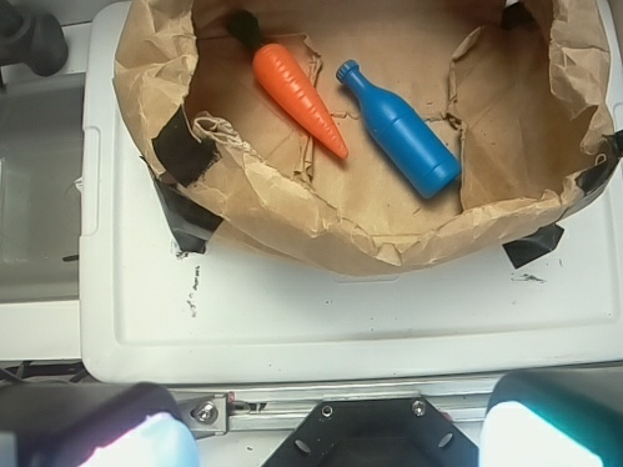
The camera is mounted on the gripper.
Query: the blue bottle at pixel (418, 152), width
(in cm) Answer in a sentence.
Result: The width of the blue bottle at pixel (418, 152) is 3.2 cm.
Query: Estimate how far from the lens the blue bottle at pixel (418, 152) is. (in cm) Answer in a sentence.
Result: Relative to the camera, the blue bottle at pixel (418, 152) sits at a depth of 26.8 cm.
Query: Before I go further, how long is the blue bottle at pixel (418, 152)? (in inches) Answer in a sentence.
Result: At full length, the blue bottle at pixel (418, 152) measures close to 4.3 in.
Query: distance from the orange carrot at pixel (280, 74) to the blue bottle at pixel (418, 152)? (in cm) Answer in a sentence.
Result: A straight line from the orange carrot at pixel (280, 74) to the blue bottle at pixel (418, 152) would be 10.7 cm long.
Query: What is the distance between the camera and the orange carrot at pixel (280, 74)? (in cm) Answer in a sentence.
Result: From the lens, the orange carrot at pixel (280, 74) is about 27.6 cm away.
